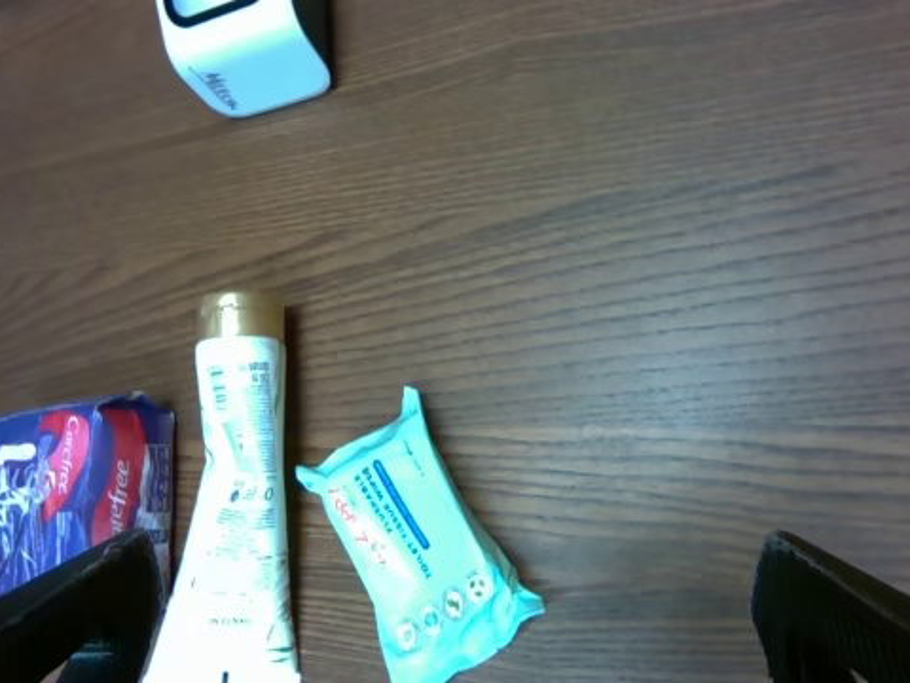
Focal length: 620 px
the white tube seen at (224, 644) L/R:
Left.
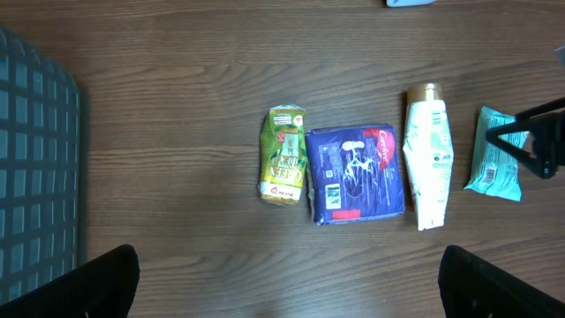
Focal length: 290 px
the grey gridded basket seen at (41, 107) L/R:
Left.
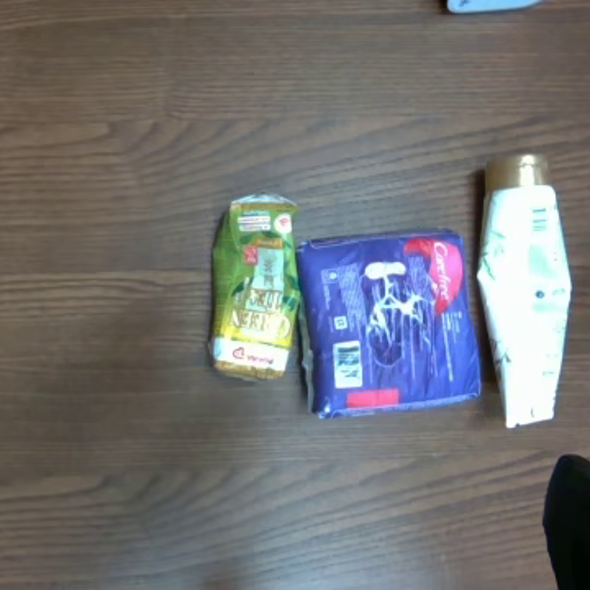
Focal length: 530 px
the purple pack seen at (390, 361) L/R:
Right.
